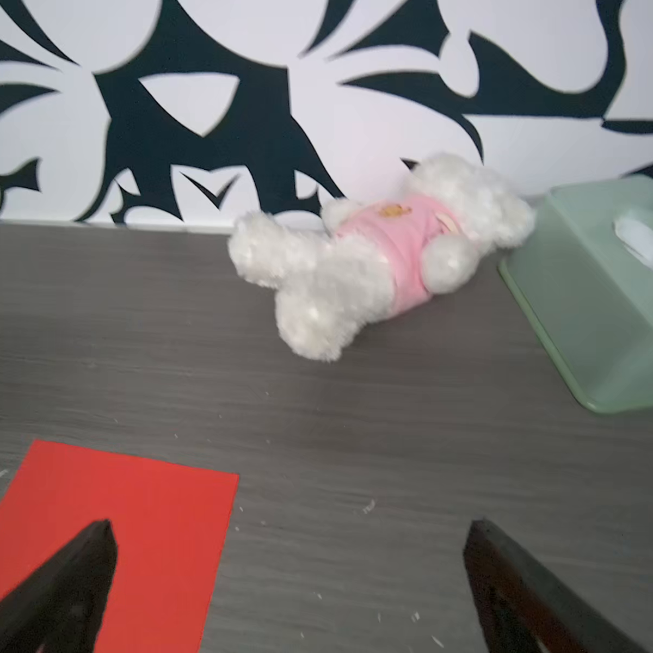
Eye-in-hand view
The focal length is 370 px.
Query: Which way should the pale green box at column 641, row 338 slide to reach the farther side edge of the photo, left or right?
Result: Left
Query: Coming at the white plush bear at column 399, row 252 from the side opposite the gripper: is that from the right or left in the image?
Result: Right
